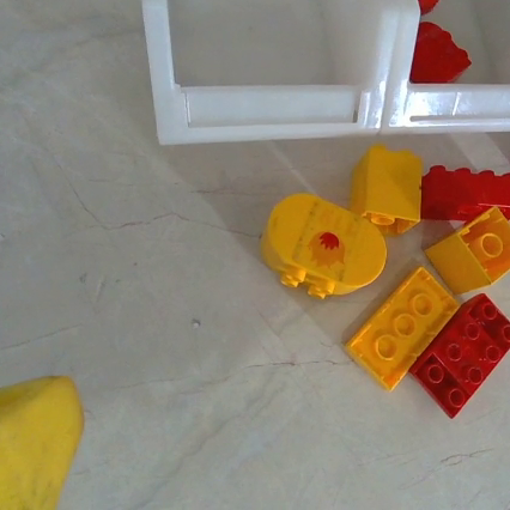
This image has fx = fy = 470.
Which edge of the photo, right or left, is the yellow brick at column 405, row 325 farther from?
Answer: left
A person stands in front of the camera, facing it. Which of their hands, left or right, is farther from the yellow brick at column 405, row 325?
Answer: right
